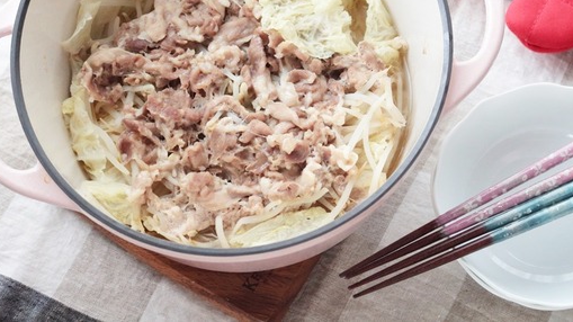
The camera depth at the pot rim at (260, 248) is 598 mm.
The camera depth at the spot at (327, 99) is 693 mm.
The food in pot at (235, 97) appears at a camera distance of 691 mm.
Relative to the camera, the spot at (143, 207) sits at a depth of 669 mm.
The depth of the spot at (247, 77) is 697 mm.
Seen from the camera, the spot at (173, 81) lies at a depth of 703 mm.
